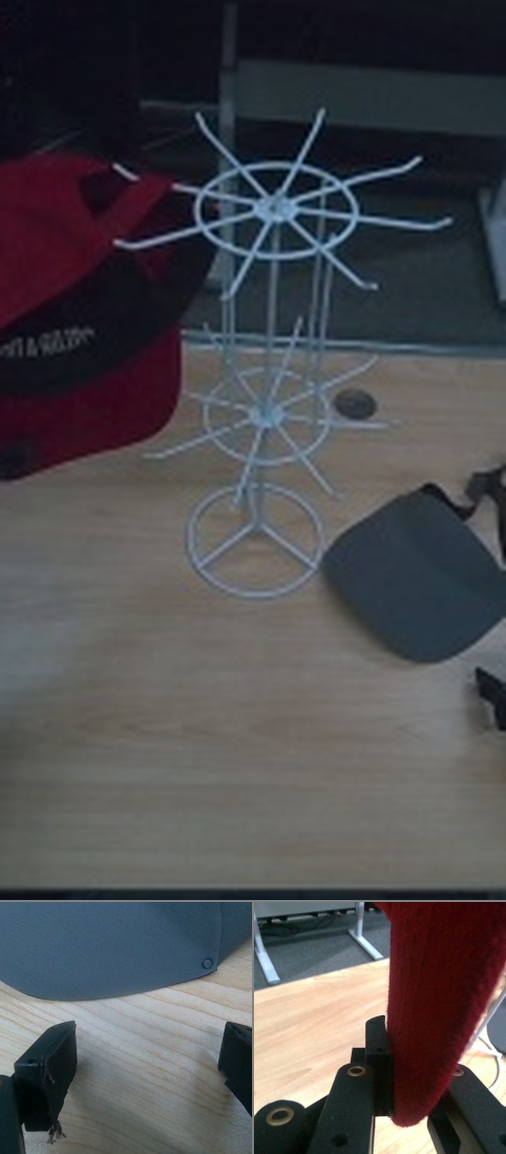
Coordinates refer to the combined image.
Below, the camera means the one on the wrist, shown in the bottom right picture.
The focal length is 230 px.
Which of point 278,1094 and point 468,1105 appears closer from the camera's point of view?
point 468,1105

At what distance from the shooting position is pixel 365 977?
0.466m

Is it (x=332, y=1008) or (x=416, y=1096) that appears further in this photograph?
(x=332, y=1008)

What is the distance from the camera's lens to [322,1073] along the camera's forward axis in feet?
0.983

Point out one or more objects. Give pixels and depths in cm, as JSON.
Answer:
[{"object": "red brim", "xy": [442, 1007], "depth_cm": 5.4}]

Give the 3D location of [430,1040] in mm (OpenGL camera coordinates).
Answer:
(13, -3, -61)

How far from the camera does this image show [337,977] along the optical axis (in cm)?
45.4

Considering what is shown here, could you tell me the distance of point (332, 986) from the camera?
43.0cm

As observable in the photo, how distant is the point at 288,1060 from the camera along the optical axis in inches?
12.06

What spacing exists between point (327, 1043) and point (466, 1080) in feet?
0.927

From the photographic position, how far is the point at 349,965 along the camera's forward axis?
1.578 m

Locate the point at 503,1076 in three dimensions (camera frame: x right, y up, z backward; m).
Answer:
(0.178, -0.071, -0.336)

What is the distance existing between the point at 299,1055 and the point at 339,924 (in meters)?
1.950

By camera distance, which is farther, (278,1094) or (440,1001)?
(278,1094)

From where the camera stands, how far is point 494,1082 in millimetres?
328

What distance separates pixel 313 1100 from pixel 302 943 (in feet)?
5.558

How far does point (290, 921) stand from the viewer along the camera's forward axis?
192.2 cm

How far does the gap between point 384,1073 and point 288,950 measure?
176.7cm
